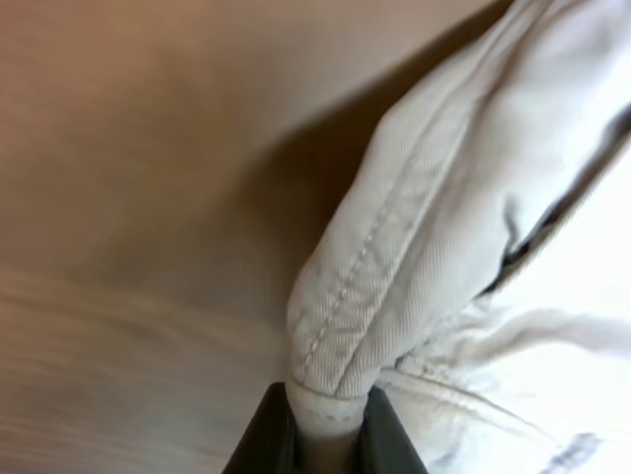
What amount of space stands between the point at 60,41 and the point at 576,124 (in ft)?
0.600

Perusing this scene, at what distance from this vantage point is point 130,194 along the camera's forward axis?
167mm

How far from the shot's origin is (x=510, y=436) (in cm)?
18.4

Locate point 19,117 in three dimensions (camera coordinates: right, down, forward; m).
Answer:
(-0.100, -0.040, 0.162)

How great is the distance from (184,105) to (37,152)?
0.052 m

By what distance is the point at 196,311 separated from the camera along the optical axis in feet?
0.573

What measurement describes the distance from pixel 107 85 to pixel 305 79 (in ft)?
0.221

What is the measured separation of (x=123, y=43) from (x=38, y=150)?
4.7cm

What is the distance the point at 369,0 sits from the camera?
0.166m

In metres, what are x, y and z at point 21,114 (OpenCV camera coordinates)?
(-0.099, -0.041, 0.161)

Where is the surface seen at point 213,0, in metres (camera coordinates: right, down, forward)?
(-0.035, -0.080, 0.162)

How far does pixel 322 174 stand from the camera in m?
0.172

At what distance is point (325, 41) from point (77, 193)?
101mm

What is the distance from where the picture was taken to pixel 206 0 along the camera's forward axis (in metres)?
0.162

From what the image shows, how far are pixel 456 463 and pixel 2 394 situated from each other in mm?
173

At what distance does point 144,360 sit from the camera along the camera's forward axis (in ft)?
0.576

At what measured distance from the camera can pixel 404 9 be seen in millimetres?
167

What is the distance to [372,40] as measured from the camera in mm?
168
